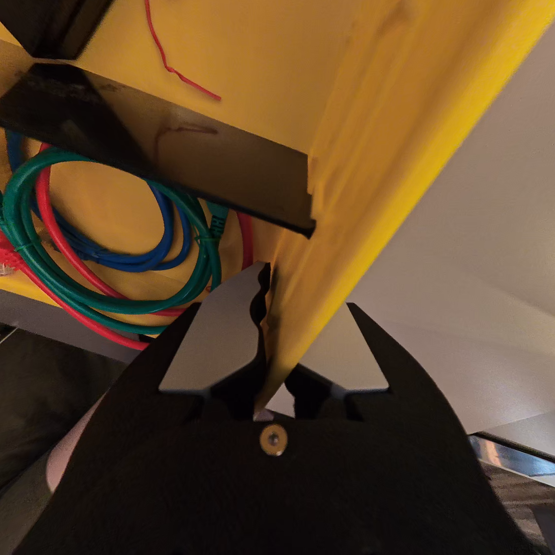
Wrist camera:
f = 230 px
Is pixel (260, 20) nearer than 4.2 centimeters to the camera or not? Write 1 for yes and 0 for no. 0
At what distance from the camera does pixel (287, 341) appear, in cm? about 7.1 centimeters
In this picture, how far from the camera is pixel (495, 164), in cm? about 11.5 centimeters
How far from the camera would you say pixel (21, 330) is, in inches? about 14.4 inches
